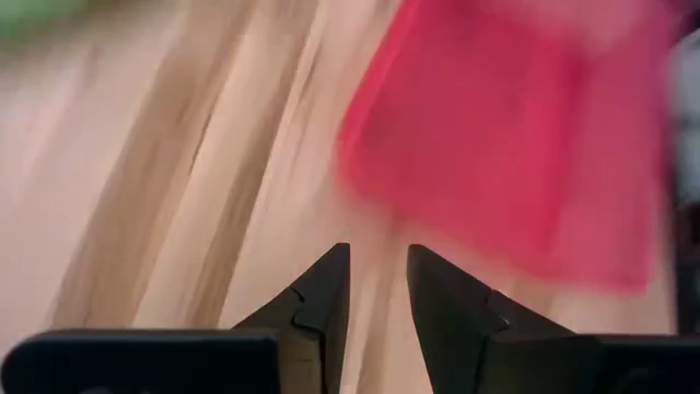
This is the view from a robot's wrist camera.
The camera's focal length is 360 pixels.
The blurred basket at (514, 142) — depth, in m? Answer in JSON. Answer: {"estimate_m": 0.258}
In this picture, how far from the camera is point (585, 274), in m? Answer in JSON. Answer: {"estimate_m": 0.237}
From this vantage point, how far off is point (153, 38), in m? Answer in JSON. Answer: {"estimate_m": 0.227}
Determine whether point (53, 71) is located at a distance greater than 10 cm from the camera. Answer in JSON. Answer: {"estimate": true}
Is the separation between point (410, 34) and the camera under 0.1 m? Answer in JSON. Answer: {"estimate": false}
